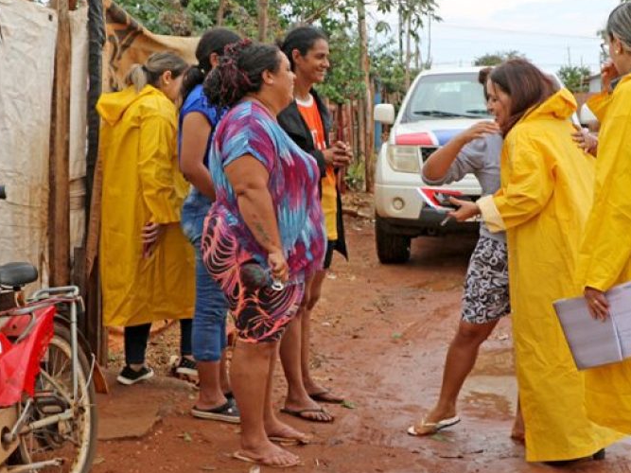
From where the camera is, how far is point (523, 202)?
14.9 feet

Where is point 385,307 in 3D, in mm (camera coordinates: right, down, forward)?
(579, 589, 8780)

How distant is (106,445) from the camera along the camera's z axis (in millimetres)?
5021

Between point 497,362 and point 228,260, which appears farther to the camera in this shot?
point 497,362

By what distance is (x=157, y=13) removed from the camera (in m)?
10.8

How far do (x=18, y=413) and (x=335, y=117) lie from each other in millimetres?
13779

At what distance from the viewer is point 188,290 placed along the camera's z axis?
5.97m

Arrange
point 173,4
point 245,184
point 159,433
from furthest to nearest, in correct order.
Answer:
point 173,4 > point 159,433 > point 245,184

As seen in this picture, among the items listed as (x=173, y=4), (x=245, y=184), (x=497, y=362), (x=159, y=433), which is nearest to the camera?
(x=245, y=184)

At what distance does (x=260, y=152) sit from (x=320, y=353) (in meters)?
3.07

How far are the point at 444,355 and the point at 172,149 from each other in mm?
2461

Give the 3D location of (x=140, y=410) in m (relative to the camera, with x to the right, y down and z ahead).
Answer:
(-0.89, 0.88, 5.49)

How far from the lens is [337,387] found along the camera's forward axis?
637 cm

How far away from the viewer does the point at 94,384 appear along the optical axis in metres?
4.81

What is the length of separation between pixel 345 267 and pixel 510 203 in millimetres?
6056

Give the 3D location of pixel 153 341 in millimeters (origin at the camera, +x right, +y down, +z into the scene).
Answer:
(-1081, 698, 7187)

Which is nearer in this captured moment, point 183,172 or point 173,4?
point 183,172

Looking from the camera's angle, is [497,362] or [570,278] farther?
[497,362]

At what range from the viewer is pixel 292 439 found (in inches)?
202

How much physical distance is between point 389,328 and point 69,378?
381cm

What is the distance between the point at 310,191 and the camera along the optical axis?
4735 mm

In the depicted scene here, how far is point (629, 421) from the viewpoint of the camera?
3.87m

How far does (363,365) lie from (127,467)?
2.46 m
